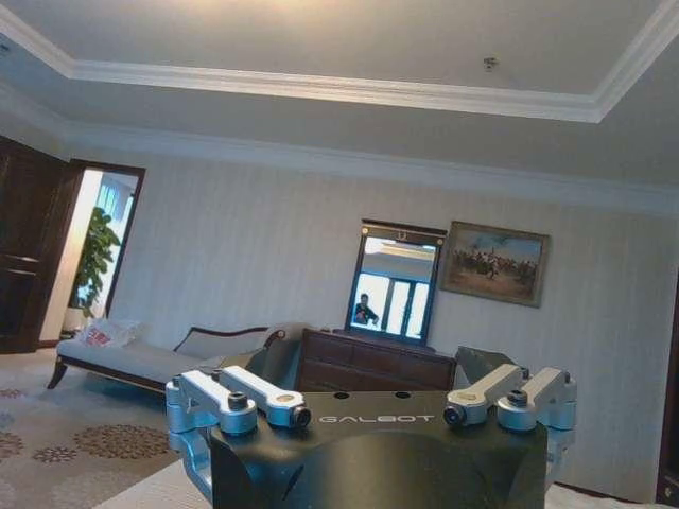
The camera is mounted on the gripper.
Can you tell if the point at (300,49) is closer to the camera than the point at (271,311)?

Yes.

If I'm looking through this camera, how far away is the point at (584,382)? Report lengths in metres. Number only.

3.19

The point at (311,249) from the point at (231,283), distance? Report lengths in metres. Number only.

0.81

